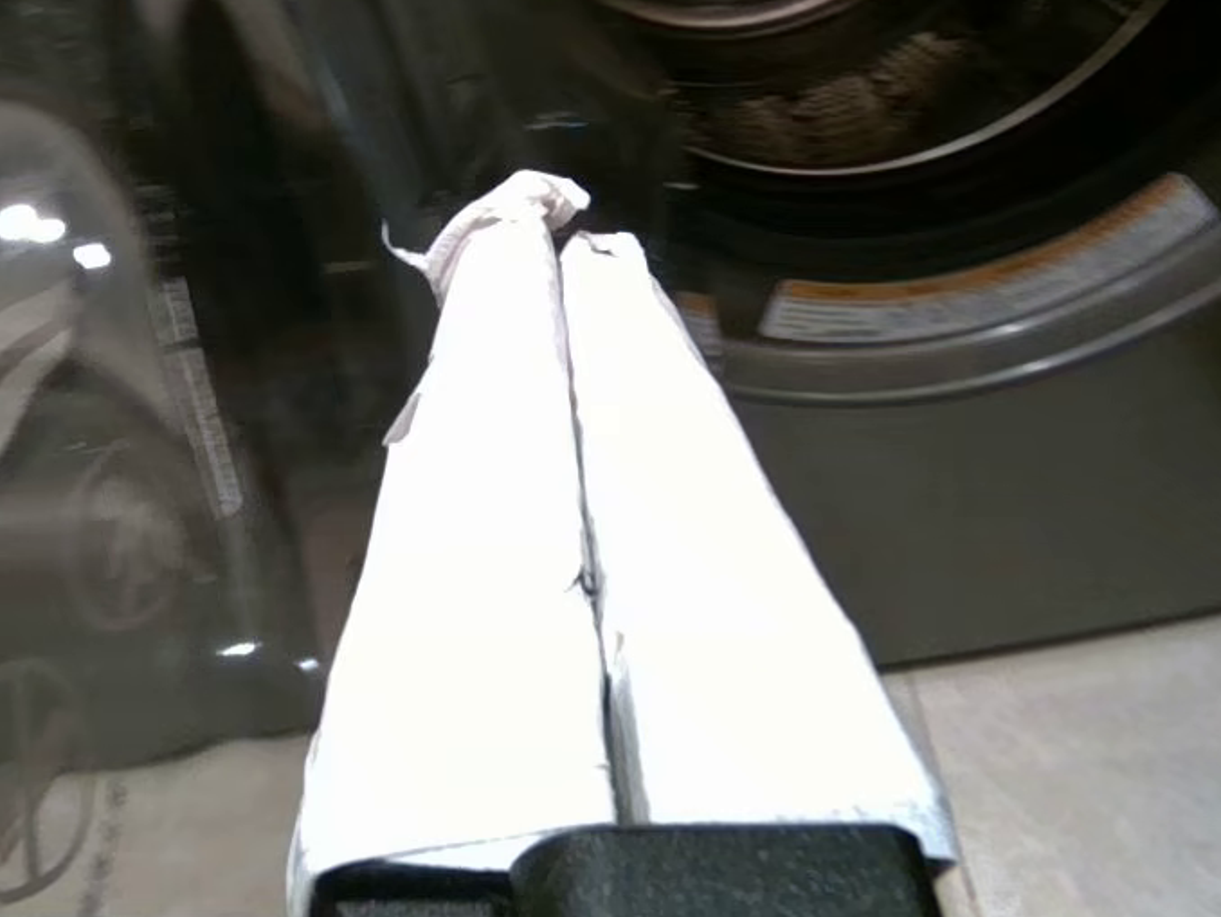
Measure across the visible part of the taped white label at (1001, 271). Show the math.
Real span ≈ 24.4 cm
Endpoints: (768, 336), (1217, 212)
Span in pixels = √((1217 - 768)² + (336 - 212)²) = 466 px
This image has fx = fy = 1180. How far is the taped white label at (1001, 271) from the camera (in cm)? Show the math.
Distance = focal length · real span / span in pixels = 1180 · 24.4 / 466 = 61.8 cm
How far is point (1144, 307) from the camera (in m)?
0.632
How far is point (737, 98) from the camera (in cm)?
101.2
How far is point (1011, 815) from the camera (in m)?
0.738
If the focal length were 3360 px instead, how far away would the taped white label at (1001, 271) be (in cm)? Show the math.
Distance = focal length · real span / span in pixels = 3360 · 24.4 / 466 = 175.9 cm
